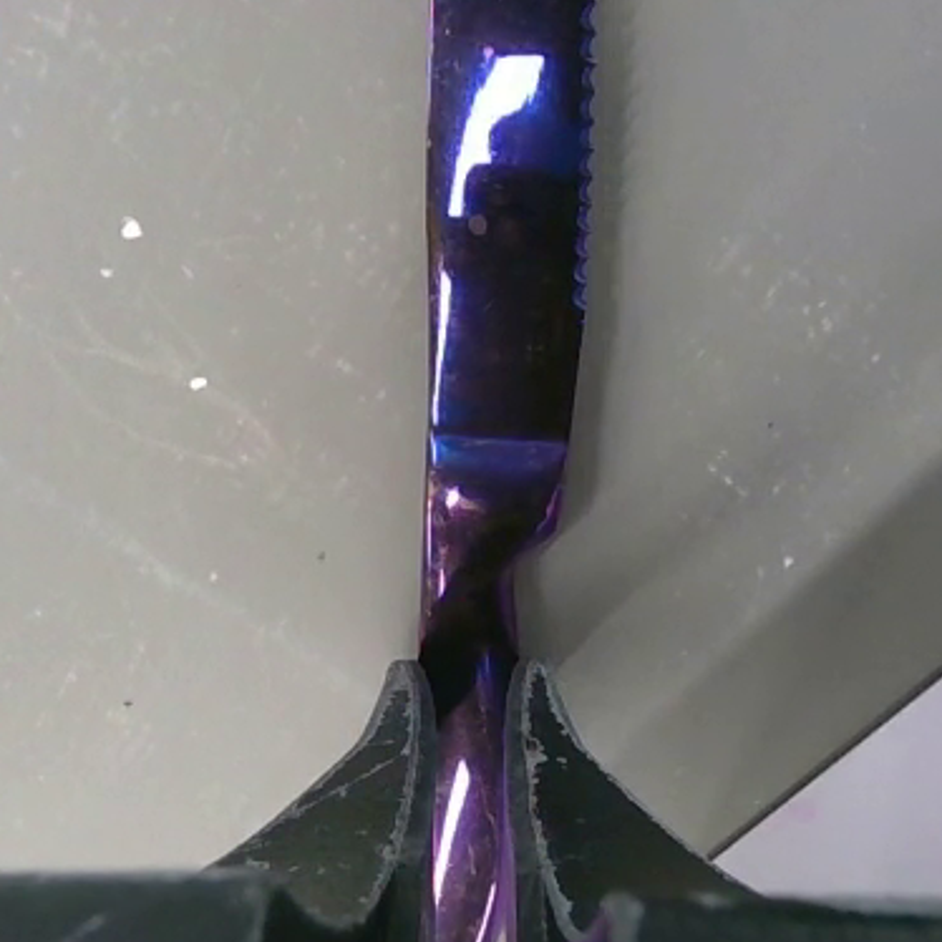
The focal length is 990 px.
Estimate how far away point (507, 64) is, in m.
0.109
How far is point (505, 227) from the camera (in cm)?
11.7
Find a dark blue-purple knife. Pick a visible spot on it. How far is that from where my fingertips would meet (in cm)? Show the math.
Where the fingertips would meet: at (481, 684), depth ≈ 14.9 cm
Dark blue-purple knife: at (510, 64), depth ≈ 10.9 cm
Forward = object depth - fingertip depth = 10.9 - 14.9 = -4.0 cm
Right of the fingertips ≈ 0.4 cm
Down from the fingertips ≈ -7.4 cm
Straight-line distance = sqrt(forward^2 + right^2 + down^2) = sqrt((-4.0)^2 + 0.4^2 + (-7.4)^2) = 8.4 cm
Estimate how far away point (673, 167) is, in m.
0.120
